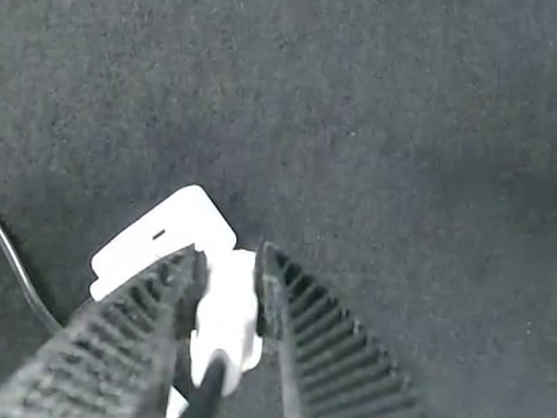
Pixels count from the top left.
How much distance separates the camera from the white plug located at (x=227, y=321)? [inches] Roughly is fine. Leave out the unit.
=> 5
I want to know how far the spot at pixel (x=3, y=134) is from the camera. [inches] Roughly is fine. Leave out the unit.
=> 10
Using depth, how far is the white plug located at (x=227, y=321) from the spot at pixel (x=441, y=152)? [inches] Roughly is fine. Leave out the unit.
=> 6
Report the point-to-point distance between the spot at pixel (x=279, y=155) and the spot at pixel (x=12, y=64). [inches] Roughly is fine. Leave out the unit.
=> 5
